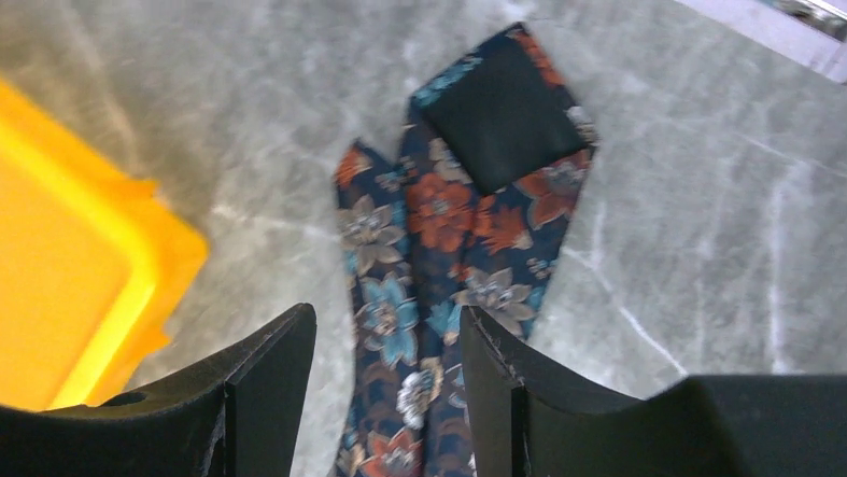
> Relative to my fingertips, how far to the side is the yellow tray @ (71, 258) in inches? No need to be exact. Don't use digits.
Six inches left
> What is the depth value of the yellow tray @ (71, 258) in inches? No need to be exact. Don't use digits.
Nine inches
